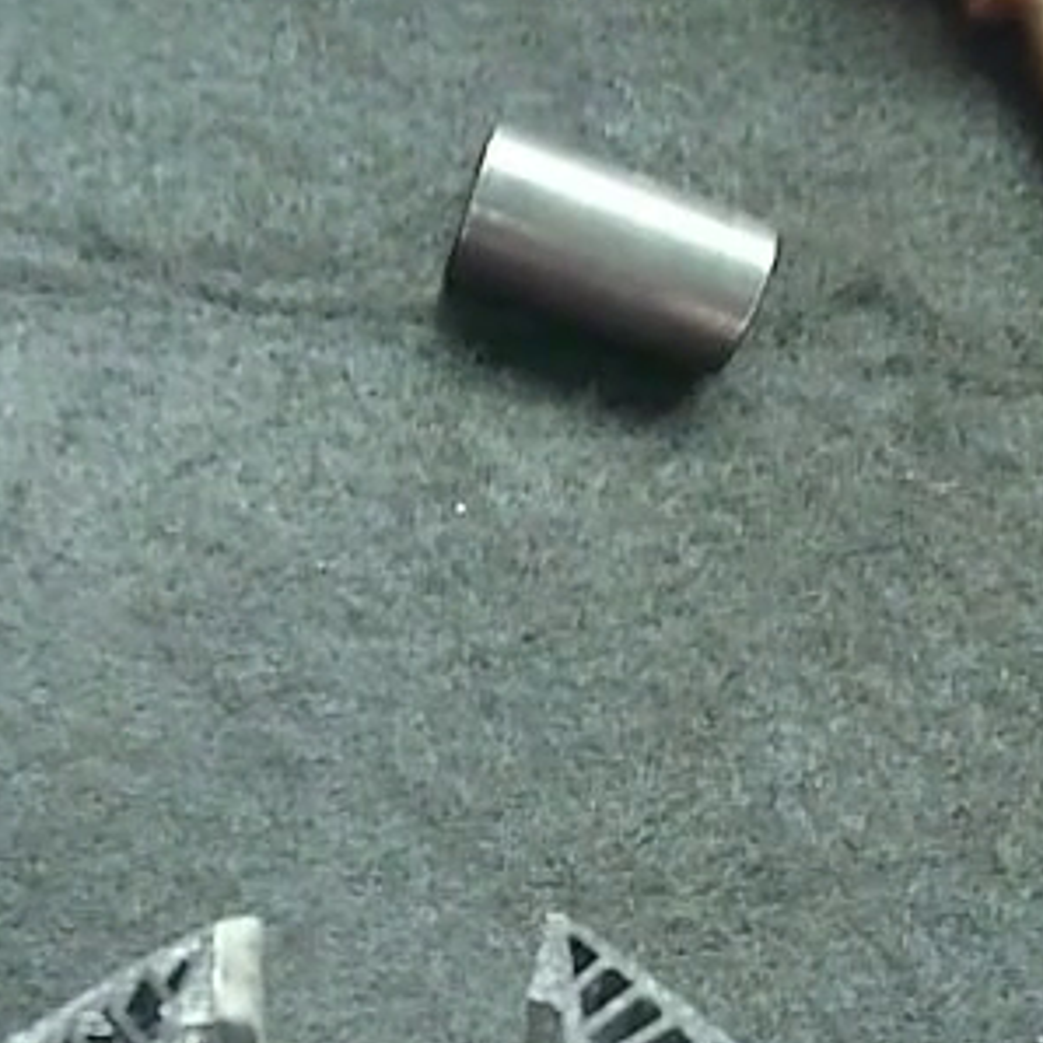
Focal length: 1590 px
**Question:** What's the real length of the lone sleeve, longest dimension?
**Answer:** I'd say 0.033 m.

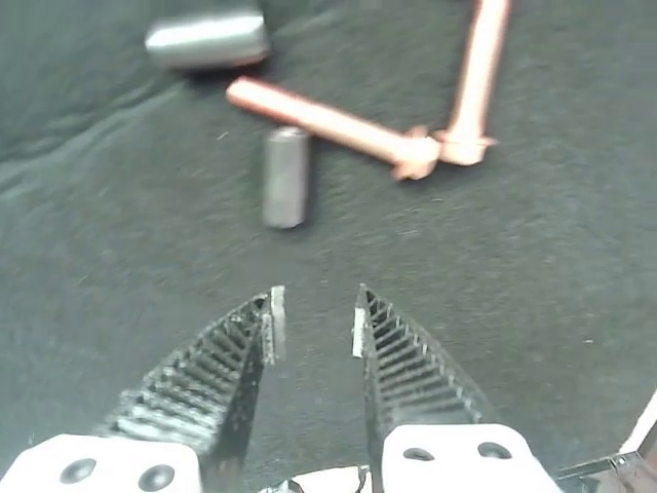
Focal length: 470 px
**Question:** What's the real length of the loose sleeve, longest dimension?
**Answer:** I'd say 0.039 m.

